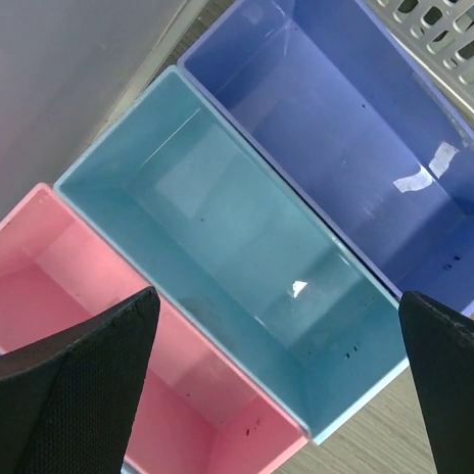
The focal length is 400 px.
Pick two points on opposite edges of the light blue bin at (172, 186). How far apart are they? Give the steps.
True size: about 16.6 cm
Edge pixels: (113, 127), (377, 391)
Apparent size = sqrt((377 - 113)^2 + (391 - 127)^2) = 373 px
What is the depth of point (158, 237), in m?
0.226
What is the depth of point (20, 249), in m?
0.210
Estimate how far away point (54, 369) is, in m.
0.080
